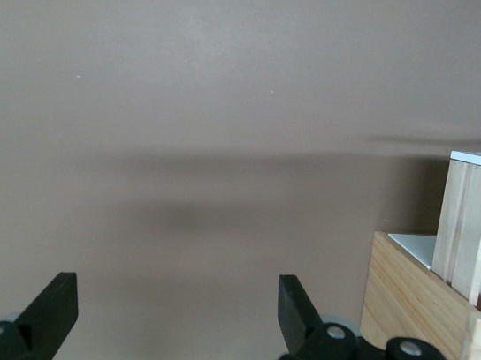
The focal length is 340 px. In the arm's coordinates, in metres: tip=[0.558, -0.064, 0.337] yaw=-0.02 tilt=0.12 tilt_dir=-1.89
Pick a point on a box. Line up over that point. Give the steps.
Box: at (409, 298)
Going straight down, the gripper lands at: (202, 146)
Gap right in the picture ≈ 0.265 m
Gap up in the picture ≈ -0.180 m
Picture right, in the arm's axes = (cos(yaw), sin(yaw)) = (cos(-0.02), sin(-0.02)) = (1.000, -0.020)
Picture up, in the arm's axes = (-sin(yaw), cos(yaw)) = (0.020, 1.000)
Move = gap right × picture right + gap up × picture up = 0.265 × (1.000, -0.020) + (-0.180) × (0.020, 1.000) = (0.261, -0.185) m
Goal = tip + move = (0.558, -0.064) + (0.261, -0.185) = (0.819, -0.249) m
Distance to move = √(0.261² + (-0.185)²) = 0.320 m
Already lined up (within 0.02 m)? 0.320 ≥ 0.02, so no
